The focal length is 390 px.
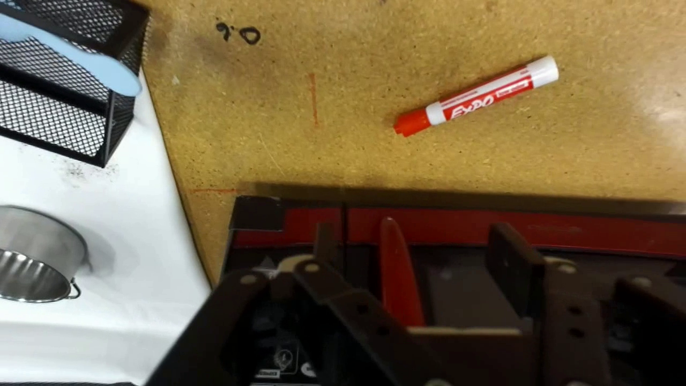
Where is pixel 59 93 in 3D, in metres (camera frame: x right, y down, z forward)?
(-0.219, -0.078, 0.304)

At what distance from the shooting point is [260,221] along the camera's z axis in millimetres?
340

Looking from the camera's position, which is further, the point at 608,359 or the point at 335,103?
the point at 335,103

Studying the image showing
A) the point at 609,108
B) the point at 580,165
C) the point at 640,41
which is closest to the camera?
the point at 640,41

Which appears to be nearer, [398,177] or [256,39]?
[256,39]

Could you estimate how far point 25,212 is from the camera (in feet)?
1.322

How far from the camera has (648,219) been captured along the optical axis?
374 millimetres

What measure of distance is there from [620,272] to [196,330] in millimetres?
370

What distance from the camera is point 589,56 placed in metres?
0.286

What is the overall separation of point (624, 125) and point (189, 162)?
38.2cm

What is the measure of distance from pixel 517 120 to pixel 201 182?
0.294m

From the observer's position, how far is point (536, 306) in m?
0.131

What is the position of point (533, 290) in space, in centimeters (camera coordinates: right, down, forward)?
(6.4, 3.2, 13.2)

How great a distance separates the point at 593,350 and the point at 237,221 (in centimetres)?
29.3

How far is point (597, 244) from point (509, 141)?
0.121 m

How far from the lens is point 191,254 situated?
46.5 cm

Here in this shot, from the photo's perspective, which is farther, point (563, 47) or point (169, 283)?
point (169, 283)

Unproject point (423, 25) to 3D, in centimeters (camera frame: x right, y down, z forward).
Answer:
(5.5, -11.6, 27.0)

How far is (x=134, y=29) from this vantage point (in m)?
0.250

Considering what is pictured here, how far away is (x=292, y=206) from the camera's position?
0.355 m

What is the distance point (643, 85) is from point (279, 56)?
28.0 cm

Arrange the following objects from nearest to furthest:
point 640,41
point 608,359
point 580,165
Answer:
1. point 608,359
2. point 640,41
3. point 580,165

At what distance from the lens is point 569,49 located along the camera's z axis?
11.10 inches
